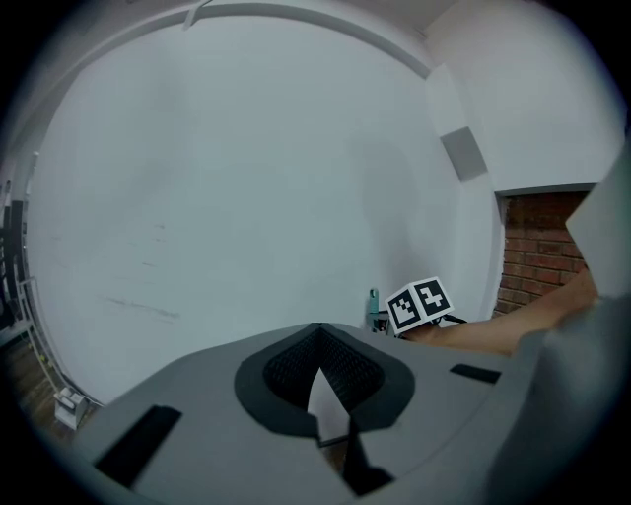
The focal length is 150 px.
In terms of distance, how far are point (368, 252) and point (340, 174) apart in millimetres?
211

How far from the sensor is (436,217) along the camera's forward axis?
0.447 meters

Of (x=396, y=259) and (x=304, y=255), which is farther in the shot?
(x=396, y=259)

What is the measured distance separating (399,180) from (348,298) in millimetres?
371

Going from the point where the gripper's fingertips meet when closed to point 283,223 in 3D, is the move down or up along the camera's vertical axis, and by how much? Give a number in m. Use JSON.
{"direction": "up", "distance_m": 0.115}

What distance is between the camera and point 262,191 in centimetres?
28.9

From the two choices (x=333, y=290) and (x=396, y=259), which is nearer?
(x=333, y=290)

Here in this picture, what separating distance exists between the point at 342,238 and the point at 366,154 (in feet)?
0.782

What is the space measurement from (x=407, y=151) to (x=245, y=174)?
0.487 metres

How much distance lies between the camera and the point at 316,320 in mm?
359

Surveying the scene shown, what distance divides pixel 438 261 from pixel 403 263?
0.201 m

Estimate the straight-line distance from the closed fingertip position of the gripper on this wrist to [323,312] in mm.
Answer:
271

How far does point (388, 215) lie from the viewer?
384 millimetres

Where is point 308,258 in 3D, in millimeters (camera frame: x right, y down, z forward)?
(-18, 16, 335)

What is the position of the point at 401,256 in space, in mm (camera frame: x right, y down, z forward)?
(258, 15, 413)

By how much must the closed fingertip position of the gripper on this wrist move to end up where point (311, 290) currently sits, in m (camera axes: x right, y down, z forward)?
(-0.020, 0.038, 0.235)

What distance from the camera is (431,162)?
421 mm

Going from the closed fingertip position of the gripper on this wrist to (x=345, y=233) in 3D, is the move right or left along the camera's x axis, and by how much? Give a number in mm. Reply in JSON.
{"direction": "right", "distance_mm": 63}

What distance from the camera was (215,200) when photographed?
0.862 ft

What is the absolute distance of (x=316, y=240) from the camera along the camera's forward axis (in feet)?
1.101

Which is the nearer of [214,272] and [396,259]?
[214,272]

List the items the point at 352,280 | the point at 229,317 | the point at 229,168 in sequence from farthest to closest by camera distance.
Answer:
the point at 352,280, the point at 229,317, the point at 229,168

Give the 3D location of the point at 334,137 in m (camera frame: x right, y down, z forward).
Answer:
(0.046, -0.286, 0.316)

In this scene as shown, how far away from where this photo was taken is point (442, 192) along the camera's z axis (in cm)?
44.9

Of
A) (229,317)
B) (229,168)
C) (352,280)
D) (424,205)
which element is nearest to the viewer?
(229,168)

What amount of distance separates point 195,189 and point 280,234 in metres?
0.207

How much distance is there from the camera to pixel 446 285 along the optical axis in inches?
19.92
